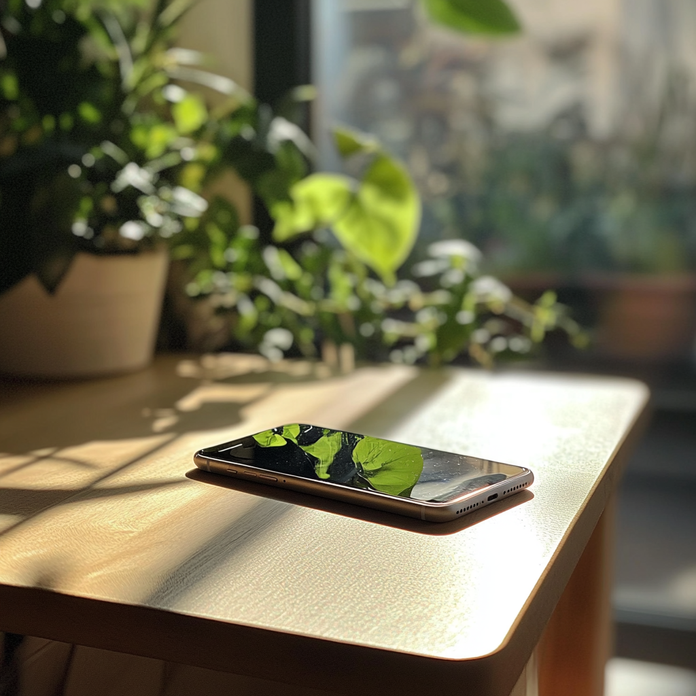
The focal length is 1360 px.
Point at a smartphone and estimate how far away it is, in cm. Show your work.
Pixel: (366, 470)
Edge pixels: (199, 451), (527, 487)
Size in pixels = √((527 - 199)² + (487 - 451)²) = 330 px
Actual size ≈ 14.2 cm
Distance from the camera = focal length · actual size / size in pixels = 1360 · 14.2 / 330 = 58.5 cm
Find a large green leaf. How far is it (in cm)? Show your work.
Pixel: (382, 217)
Edge pixels: (374, 270), (390, 157)
Size in pixels = √((390 - 374)² + (270 - 157)²) = 114 px
Actual size ≈ 7.8 cm
Distance from the camera = focal length · actual size / size in pixels = 1360 · 7.8 / 114 = 93.1 cm
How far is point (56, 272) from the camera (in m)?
0.75
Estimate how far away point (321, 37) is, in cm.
115.7
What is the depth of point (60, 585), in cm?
48.9
